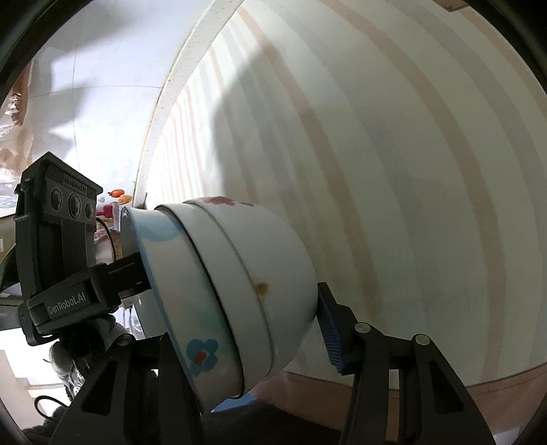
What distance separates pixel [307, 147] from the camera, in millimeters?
approx. 145 mm

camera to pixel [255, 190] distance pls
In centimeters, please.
approx. 19.4 cm

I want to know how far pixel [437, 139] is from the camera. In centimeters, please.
approx. 8.1 cm

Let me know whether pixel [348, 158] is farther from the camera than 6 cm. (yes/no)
yes

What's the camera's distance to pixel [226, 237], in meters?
approx. 0.081 m

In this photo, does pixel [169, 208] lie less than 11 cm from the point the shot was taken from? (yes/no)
yes

